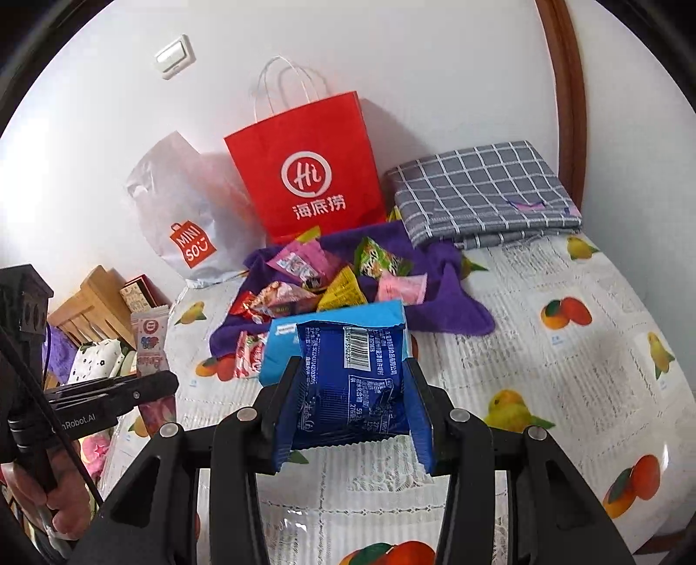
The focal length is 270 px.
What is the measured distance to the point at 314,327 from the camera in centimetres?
12.4

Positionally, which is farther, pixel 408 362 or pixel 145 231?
pixel 145 231

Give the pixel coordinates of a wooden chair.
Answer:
[92, 304]

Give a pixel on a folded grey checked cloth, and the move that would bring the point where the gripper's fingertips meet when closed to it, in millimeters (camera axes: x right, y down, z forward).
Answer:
(483, 191), offset (237, -226, 294)

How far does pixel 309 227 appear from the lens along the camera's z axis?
486mm

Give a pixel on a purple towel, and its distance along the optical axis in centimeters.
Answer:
(453, 304), 29.1 centimeters

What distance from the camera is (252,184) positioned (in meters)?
0.42

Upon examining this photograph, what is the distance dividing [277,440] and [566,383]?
0.28m

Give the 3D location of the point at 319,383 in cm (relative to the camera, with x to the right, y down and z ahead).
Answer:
(-1.4, 3.7, 10.8)

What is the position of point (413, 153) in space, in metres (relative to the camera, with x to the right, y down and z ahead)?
(0.123, -0.293, 0.487)

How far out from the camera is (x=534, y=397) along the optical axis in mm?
210

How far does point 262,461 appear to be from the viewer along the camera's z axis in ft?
0.20

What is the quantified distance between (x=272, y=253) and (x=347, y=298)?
24.0cm

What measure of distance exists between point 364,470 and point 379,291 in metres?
0.22

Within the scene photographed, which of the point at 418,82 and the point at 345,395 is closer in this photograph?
the point at 345,395

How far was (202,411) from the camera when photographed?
0.978ft

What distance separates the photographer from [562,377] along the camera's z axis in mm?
211

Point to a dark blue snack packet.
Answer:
[355,383]

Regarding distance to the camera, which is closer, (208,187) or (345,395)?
(345,395)

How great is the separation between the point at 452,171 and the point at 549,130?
0.29 m

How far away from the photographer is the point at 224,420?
0.230 ft
